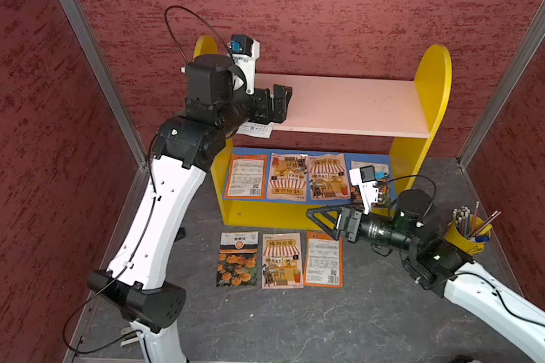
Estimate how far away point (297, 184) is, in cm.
96.5
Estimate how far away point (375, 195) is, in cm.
64.2
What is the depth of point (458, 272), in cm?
53.1
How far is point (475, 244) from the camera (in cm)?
90.4
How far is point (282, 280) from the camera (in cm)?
93.2
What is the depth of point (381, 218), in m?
0.624
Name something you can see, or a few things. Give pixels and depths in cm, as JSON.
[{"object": "pink shop seed bag", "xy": [281, 252], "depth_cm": 98.4}]
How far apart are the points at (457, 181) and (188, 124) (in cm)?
102.4
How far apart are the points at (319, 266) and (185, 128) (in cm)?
61.8
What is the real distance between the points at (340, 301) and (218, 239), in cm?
39.6
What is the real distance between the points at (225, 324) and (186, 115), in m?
0.574
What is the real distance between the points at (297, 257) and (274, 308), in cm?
16.1
